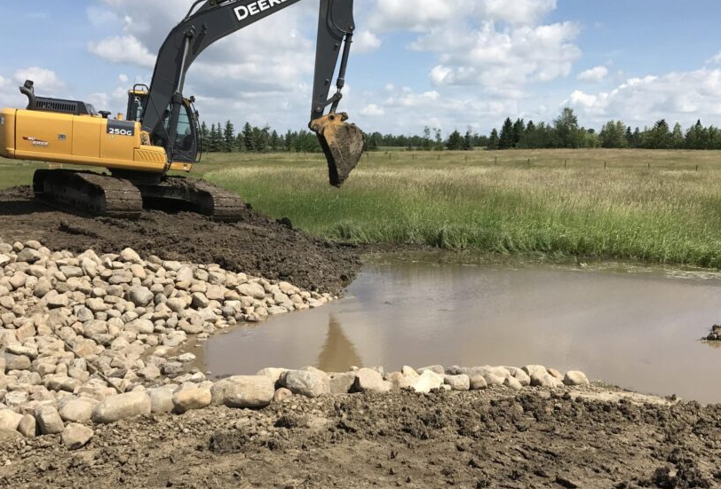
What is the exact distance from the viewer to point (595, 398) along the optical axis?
506 cm

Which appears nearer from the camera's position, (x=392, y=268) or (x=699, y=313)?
(x=699, y=313)

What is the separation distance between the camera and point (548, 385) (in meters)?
5.48

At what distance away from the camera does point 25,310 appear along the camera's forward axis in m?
7.64

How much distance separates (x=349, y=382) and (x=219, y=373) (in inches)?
84.3

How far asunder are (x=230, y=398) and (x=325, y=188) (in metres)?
16.2

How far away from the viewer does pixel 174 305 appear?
27.4ft

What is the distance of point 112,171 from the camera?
12.2 m

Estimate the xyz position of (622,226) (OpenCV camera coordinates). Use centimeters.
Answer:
(586, -40, 1395)

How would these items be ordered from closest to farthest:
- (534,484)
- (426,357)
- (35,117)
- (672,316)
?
(534,484)
(426,357)
(672,316)
(35,117)

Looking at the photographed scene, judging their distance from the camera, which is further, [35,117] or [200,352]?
[35,117]

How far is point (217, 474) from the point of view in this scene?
3.68 metres

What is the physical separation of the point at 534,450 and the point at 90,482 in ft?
8.89

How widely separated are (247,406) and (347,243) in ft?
32.6

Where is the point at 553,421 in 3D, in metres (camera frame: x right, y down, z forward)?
(1.39, 1.27, 4.49)

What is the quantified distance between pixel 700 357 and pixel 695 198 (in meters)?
12.1

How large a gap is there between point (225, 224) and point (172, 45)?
141 inches

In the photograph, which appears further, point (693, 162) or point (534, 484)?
point (693, 162)

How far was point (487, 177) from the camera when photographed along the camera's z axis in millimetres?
25126

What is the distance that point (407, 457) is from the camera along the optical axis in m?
3.92

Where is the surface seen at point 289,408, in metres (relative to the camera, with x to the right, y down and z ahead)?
(-0.52, 1.21, 4.62)

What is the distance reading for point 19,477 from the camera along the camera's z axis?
12.2ft

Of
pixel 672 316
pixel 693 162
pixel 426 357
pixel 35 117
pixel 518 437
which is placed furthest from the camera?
pixel 693 162
